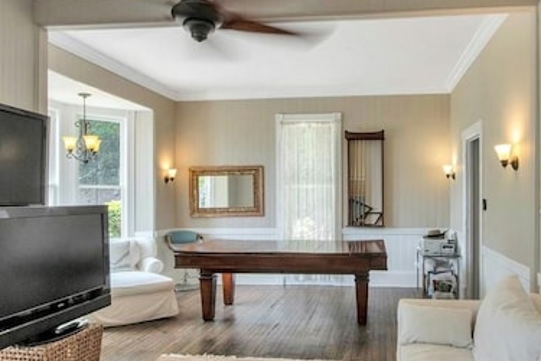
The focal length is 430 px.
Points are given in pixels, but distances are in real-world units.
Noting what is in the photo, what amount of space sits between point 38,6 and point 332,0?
2.27 meters

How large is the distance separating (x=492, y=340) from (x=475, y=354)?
0.74 feet

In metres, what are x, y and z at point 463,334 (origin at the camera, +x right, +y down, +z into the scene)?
(1.15, 0.91, 2.38)

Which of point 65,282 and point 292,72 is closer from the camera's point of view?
point 65,282

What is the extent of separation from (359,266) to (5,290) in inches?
106

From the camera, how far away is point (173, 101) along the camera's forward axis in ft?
22.7

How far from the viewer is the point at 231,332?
419 cm

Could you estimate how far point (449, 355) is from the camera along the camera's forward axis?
2.22 metres

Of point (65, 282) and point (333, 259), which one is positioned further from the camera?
point (333, 259)

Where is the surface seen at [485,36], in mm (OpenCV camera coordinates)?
(2068, -1377, 3932)

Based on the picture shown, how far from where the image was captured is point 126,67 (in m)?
5.57

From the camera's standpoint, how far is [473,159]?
4.95 metres

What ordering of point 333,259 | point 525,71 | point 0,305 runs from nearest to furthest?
1. point 0,305
2. point 525,71
3. point 333,259

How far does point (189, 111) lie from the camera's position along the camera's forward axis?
6942mm

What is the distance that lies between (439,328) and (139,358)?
2.45 m

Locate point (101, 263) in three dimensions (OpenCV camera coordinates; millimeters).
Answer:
(-1129, 575, 3118)

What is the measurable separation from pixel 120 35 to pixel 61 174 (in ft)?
6.87

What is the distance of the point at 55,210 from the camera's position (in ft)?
9.15

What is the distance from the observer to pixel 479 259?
456 centimetres

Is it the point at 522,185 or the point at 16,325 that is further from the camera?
the point at 522,185

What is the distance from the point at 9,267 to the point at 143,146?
409 cm

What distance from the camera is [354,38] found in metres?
4.30

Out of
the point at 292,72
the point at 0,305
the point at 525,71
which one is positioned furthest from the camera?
the point at 292,72
